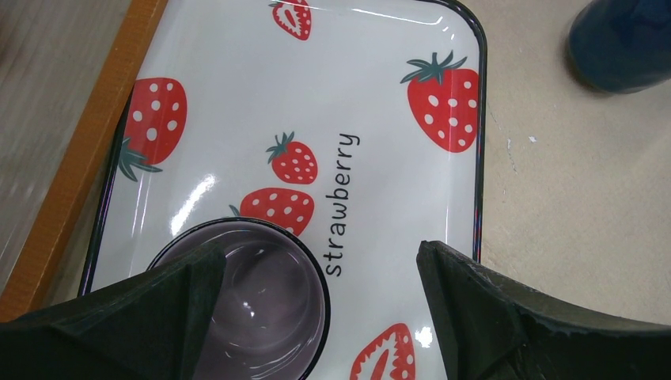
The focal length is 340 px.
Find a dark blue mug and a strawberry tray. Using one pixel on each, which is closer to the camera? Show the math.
Dark blue mug: pixel (620, 29), depth ~ 23.5 cm
Strawberry tray: pixel (306, 106), depth ~ 26.4 cm
Comparison: 23.5 < 26.4
Closer: dark blue mug
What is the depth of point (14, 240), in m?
0.230
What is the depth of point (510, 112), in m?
0.284
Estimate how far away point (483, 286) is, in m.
0.092
